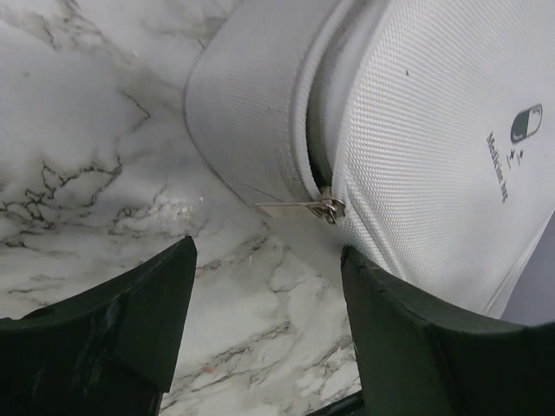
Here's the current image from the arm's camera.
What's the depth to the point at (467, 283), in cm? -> about 20.6 cm
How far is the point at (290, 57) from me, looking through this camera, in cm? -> about 10.9 cm
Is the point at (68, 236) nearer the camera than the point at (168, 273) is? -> no
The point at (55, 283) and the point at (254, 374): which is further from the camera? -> the point at (254, 374)
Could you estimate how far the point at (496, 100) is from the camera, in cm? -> about 15.8 cm
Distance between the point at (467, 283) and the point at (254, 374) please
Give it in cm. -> about 16.9 cm
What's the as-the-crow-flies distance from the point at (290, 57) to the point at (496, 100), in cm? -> about 11.0 cm
